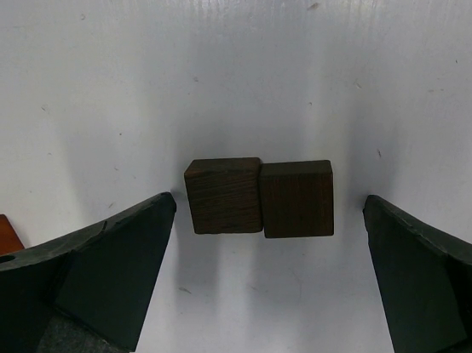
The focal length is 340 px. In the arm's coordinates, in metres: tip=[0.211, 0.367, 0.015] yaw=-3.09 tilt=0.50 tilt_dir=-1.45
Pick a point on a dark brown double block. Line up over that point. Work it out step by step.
Dark brown double block: at (230, 195)
Spot straight below the gripper: (267, 201)
Error right in the image: about -0.014 m
Error up in the image: about 0.008 m
Image right, in the arm's axes = (cos(yaw), sin(yaw)) = (cos(-3.09), sin(-3.09)) = (-0.999, -0.052)
Image up, in the arm's axes = (-sin(yaw), cos(yaw)) = (0.052, -0.999)
Move = error right * image right + error up * image up = -0.014 * (-0.999, -0.052) + 0.008 * (0.052, -0.999) = (0.014, -0.007) m
Goal = tip + move = (0.211, 0.367) + (0.014, -0.007) = (0.225, 0.360) m
Distance to move = sqrt(0.014^2 + (-0.007)^2) = 0.016 m
Already lined up (within 0.02 m)? 0.016 < 0.02, so yes
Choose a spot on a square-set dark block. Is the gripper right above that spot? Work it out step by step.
Square-set dark block: at (296, 190)
Spot straight below the gripper: (267, 201)
Error right in the image: about 0.013 m
Error up in the image: about 0.011 m
Image right, in the arm's axes = (cos(yaw), sin(yaw)) = (cos(-3.09), sin(-3.09)) = (-0.999, -0.052)
Image up, in the arm's axes = (-sin(yaw), cos(yaw)) = (0.052, -0.999)
Move = error right * image right + error up * image up = 0.013 * (-0.999, -0.052) + 0.011 * (0.052, -0.999) = (-0.012, -0.012) m
Goal = tip + move = (0.211, 0.367) + (-0.012, -0.012) = (0.199, 0.355) m
Distance to move = sqrt((-0.012)^2 + (-0.012)^2) = 0.017 m
Lined up (within 0.02 m)? 0.017 < 0.02, so yes
